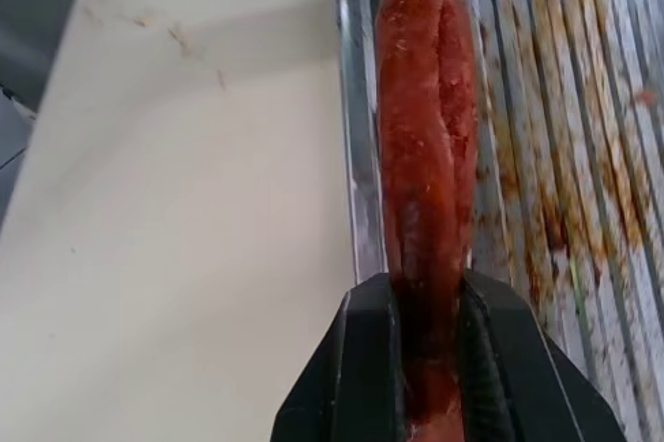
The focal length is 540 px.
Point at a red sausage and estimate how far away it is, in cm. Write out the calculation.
Pixel: (427, 190)
Opposite edges: (385, 238), (471, 237)
Size in pixels = sqrt((471 - 385)^2 + (238 - 237)^2) = 86 px
Actual size: about 1.5 cm
Distance from the camera = focal length * actual size / size in pixels = 540 * 1.5 / 86 = 9.4 cm
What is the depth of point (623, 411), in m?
0.16
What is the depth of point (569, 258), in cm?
16.8
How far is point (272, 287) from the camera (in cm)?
15.8
